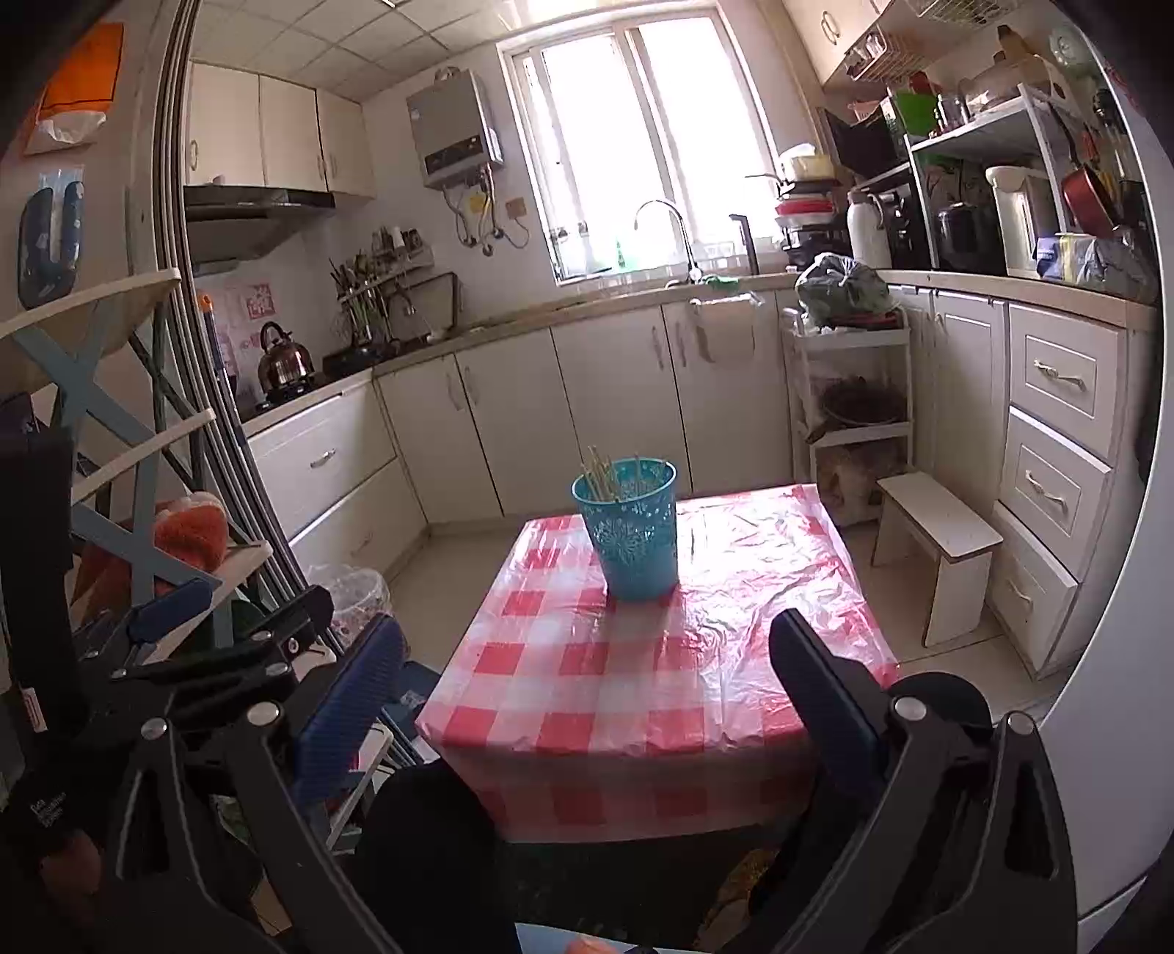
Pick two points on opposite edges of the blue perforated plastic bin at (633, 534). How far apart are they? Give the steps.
Physical size ≈ 19.7 cm
Edges: (623, 459), (626, 600)
Apparent size = √((626 - 623)² + (600 - 459)²) = 141 px
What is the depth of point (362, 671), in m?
0.090
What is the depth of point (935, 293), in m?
0.830
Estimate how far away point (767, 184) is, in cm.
155.0
